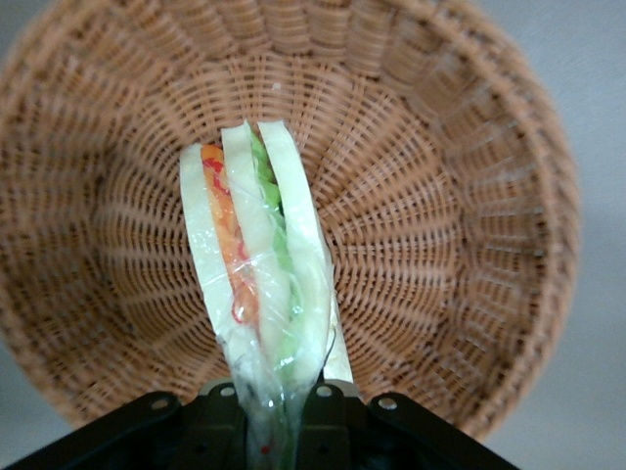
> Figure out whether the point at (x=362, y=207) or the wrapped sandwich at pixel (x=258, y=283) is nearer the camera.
The wrapped sandwich at pixel (x=258, y=283) is in front.
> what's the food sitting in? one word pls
Basket
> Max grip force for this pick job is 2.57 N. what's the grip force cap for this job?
The grip force is capped at 2.57 N.
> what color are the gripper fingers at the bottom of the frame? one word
Black
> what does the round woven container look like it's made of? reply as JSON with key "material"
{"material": "wicker"}
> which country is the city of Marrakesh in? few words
Morocco, in North Africa
